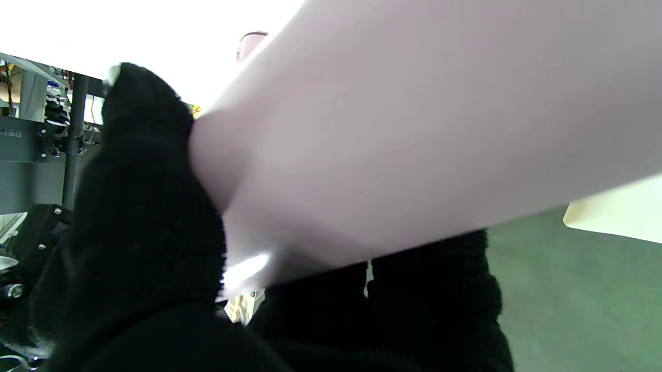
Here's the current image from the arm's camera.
Prompt: Which is closer to where the photo was taken from, the point at [467, 281] or the point at [171, 174]?
Response: The point at [171, 174] is in front.

Prompt: Tell me which of the point at [211, 36] and the point at [273, 190] is more distant from the lens.
Response: The point at [211, 36] is the more distant one.

Prompt: What distance separates the point at [255, 171] from the camera? Report lengths in cm.
Response: Around 7.2 cm.

Prompt: What's the range from the camera to the point at [468, 182]? Report lengths in cm.
Response: 6.5 cm.

Prompt: Camera-to-point at [211, 284] range? Report lengths in cm.
Response: Looks like 6.1 cm.

